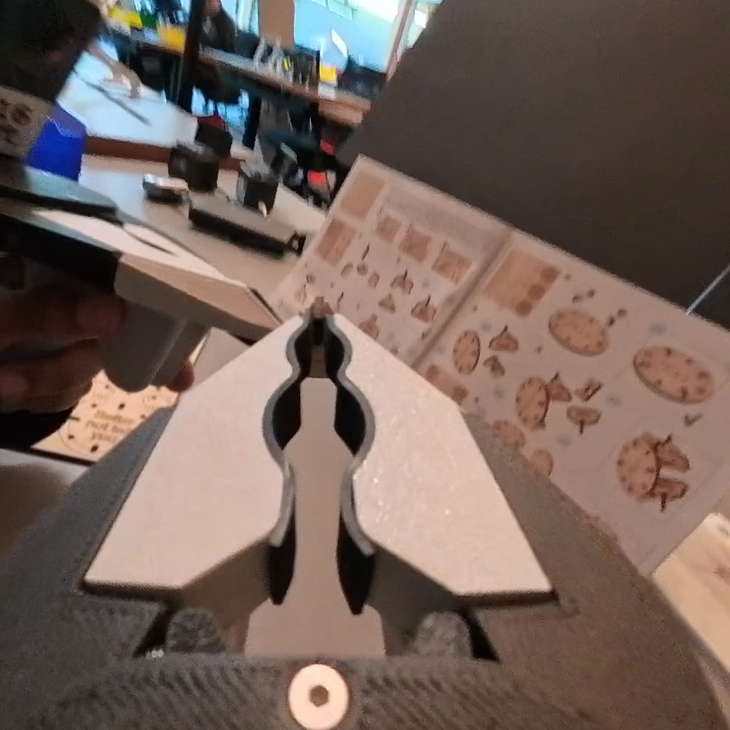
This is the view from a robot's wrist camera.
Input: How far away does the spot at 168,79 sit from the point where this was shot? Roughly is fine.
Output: About 389 cm from the camera.
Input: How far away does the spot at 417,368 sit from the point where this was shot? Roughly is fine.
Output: About 37 cm from the camera.
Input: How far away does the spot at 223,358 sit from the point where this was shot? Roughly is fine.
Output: About 38 cm from the camera.
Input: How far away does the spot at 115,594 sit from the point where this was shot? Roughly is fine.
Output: About 6 cm from the camera.
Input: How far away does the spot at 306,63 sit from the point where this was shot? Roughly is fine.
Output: About 254 cm from the camera.
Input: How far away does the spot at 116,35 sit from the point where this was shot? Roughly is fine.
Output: About 372 cm from the camera.
